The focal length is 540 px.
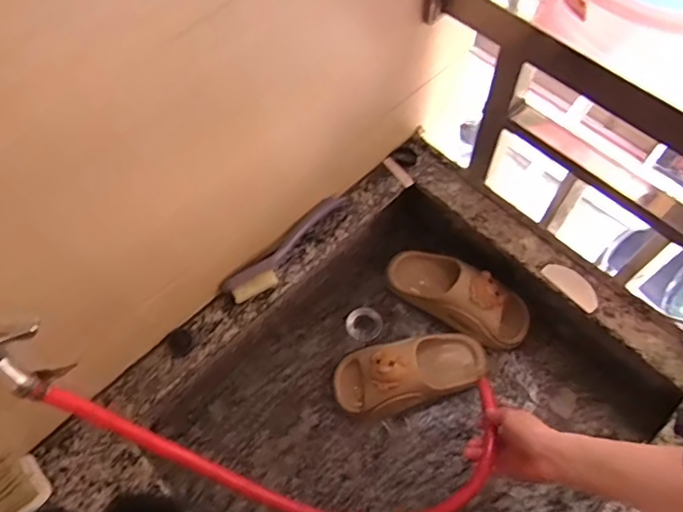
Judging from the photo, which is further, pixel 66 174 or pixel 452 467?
pixel 452 467

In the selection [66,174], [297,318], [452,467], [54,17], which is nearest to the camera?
[54,17]

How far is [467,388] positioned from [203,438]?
1.355 ft

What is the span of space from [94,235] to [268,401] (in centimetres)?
41.0

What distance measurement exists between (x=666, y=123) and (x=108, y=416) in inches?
25.47

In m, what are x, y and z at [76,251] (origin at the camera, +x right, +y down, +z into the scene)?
(-0.265, -0.004, 0.540)

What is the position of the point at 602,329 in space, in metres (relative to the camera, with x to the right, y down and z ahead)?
(0.357, 0.101, 0.740)

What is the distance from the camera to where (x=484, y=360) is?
0.86 m

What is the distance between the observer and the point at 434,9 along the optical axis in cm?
66.3

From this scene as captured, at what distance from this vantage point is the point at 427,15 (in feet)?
2.21

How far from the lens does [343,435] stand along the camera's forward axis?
83.1 cm

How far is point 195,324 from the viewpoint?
750mm

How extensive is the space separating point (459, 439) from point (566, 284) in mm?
284

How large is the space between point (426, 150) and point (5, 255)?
24.19 inches

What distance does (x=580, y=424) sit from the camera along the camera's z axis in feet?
2.71

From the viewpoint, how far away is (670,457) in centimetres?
50.6

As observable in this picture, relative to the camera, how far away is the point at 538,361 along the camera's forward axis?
2.852 feet

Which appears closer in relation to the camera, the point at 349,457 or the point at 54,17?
the point at 54,17

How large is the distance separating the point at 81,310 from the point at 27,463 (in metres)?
0.25

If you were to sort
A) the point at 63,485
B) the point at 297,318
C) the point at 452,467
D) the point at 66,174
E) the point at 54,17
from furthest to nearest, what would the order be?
the point at 297,318
the point at 452,467
the point at 63,485
the point at 66,174
the point at 54,17

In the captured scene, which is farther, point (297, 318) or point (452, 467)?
point (297, 318)

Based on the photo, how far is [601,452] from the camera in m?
0.54

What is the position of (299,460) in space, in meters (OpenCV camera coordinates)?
(-0.063, 0.311, 0.822)
